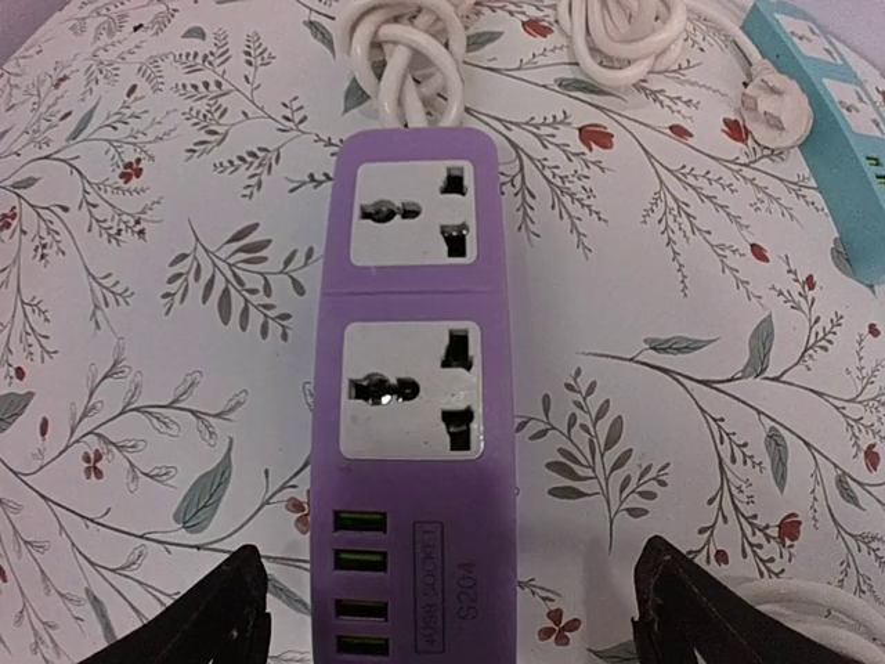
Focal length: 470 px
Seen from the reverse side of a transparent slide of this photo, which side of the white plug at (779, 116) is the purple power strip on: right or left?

Right

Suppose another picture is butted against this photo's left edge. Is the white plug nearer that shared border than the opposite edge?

No

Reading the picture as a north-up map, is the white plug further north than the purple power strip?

Yes

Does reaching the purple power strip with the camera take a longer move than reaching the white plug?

No

